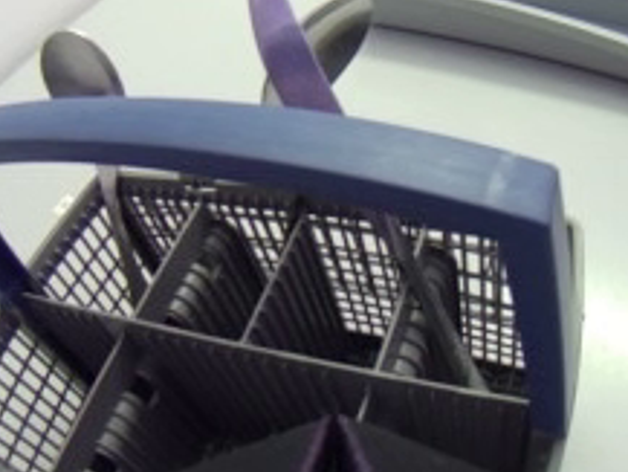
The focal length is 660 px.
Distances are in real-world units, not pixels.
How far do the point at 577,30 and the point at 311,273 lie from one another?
28.2 centimetres

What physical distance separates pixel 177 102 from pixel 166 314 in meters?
0.143

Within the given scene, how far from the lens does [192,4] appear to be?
67.4 cm

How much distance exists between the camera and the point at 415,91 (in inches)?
18.92

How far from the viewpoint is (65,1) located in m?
0.737

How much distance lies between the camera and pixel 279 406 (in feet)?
0.765

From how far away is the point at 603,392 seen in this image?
29.4cm

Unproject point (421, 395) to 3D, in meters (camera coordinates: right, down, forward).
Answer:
(0.033, 0.049, 0.196)

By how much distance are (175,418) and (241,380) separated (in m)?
0.052

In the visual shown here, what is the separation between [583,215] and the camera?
0.369 metres

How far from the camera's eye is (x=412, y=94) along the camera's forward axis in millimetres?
479

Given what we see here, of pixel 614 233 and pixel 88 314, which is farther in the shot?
pixel 614 233

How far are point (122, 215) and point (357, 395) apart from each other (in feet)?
0.505

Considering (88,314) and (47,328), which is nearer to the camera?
(88,314)

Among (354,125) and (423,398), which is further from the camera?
(423,398)

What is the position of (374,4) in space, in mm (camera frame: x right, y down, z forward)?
(50, -195, 526)

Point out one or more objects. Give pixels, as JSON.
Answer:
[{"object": "basket", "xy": [10, 380]}]

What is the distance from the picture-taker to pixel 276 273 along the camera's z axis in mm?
257
